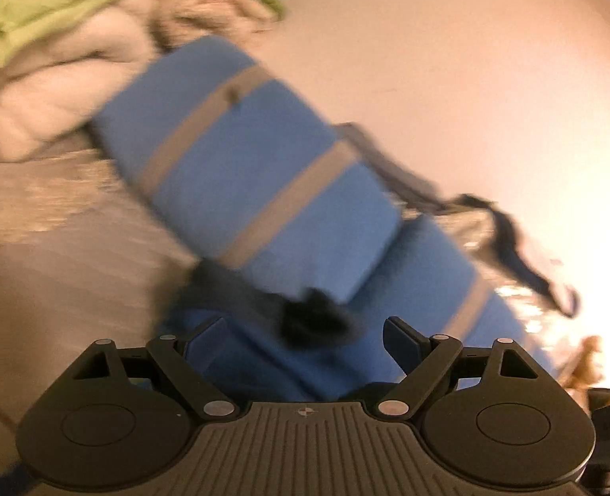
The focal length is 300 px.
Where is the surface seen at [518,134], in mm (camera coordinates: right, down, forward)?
(693, -371, 709)

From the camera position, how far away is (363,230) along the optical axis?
0.51 metres

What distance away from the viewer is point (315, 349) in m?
0.33

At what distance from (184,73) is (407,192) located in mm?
515

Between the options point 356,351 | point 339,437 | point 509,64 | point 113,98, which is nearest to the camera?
point 339,437

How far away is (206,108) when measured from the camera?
1.425 ft

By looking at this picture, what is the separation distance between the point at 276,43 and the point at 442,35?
1.780 feet

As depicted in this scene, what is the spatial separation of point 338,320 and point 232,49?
1.686 feet

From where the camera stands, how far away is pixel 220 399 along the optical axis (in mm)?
65

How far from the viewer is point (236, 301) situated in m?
0.34

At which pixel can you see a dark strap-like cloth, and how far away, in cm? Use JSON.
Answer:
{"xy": [506, 243], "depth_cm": 57.6}

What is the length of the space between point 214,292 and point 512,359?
0.32 metres

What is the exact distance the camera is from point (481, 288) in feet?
1.72

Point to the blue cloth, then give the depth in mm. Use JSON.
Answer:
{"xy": [268, 370], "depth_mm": 304}

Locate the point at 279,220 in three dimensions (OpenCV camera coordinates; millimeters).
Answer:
(-41, -44, 470)

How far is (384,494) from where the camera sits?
3.7 cm

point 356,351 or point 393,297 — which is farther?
point 393,297

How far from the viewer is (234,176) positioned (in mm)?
453

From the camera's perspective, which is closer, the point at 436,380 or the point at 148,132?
the point at 436,380
